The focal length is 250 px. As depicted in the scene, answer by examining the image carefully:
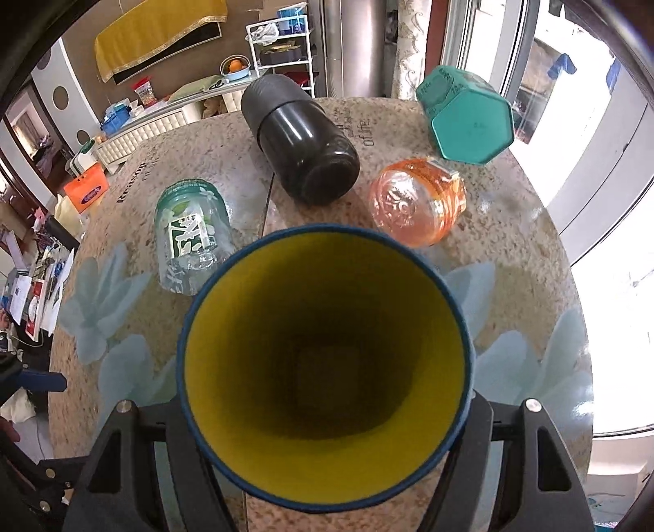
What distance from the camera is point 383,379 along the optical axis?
118 millimetres

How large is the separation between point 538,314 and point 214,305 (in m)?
0.241

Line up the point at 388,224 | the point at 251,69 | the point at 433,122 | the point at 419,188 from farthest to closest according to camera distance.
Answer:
the point at 251,69, the point at 433,122, the point at 388,224, the point at 419,188

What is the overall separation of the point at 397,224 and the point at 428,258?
4.2cm

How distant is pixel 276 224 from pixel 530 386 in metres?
0.261

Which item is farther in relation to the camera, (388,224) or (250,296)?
(388,224)

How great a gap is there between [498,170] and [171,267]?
35.5 centimetres

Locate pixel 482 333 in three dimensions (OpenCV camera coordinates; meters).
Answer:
(0.117, 0.042, 0.164)

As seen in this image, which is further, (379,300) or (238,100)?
(238,100)

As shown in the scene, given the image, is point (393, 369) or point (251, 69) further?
point (251, 69)

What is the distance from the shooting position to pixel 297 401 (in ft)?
0.486

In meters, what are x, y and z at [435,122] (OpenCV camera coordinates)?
(0.110, -0.160, 0.205)

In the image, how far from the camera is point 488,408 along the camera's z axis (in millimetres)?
63

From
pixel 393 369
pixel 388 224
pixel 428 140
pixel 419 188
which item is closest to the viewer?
pixel 393 369

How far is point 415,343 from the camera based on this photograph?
8.3 centimetres

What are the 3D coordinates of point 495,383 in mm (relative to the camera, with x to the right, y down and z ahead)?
(124, 79, 146)

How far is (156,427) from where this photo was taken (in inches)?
2.27

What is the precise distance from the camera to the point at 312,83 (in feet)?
3.695

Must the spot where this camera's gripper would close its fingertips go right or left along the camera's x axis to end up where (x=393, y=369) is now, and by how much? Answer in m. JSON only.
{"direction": "right", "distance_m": 0.028}

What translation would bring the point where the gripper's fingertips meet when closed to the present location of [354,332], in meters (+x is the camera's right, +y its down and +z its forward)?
(0.013, -0.006, 0.007)

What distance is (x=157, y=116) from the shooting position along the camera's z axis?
124.8 cm

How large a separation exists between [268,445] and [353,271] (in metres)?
0.067

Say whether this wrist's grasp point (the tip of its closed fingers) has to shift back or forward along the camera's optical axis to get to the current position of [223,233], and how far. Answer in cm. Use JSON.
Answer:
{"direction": "forward", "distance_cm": 3.4}

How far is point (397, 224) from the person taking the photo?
177mm

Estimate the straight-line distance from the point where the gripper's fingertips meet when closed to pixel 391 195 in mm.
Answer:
111

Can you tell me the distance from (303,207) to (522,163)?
322mm

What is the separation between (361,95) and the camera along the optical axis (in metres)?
1.194
